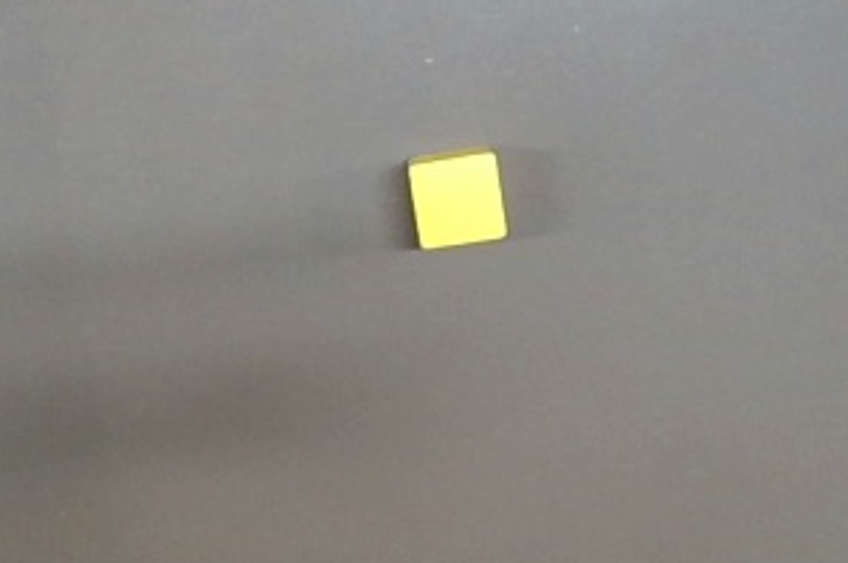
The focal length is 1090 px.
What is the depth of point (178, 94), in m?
0.669
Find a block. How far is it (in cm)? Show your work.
Position in the image: (460, 209)
Endpoints: (451, 152), (464, 244)
Size in pixels = sqrt((464 - 451)^2 + (244 - 152)^2) = 93 px
Real size: about 5.4 cm
Distance = focal length * real size / size in pixels = 1090 * 5.4 / 93 = 63.3 cm
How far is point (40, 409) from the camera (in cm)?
70.6
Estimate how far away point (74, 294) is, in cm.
69.2
